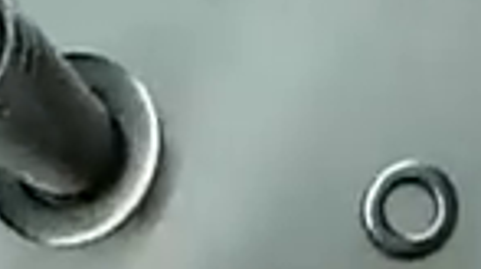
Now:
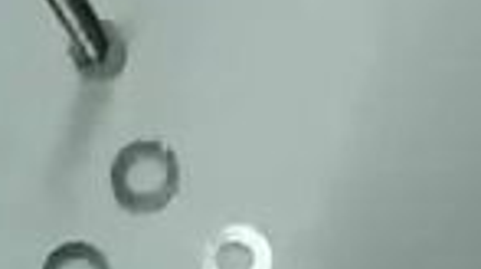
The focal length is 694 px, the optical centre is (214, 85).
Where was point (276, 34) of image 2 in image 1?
out of view
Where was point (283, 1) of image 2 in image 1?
out of view
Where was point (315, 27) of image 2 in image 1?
out of view
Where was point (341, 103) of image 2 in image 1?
out of view
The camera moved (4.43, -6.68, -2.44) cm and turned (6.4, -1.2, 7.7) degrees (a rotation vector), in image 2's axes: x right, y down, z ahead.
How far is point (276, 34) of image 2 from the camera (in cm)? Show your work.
Same point in image 1: out of view, so can't triangulate
Depth by eye ≈ 20.2 cm
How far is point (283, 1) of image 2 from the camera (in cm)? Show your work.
Same point in image 1: out of view, so can't triangulate
Depth by eye ≈ 20.6 cm
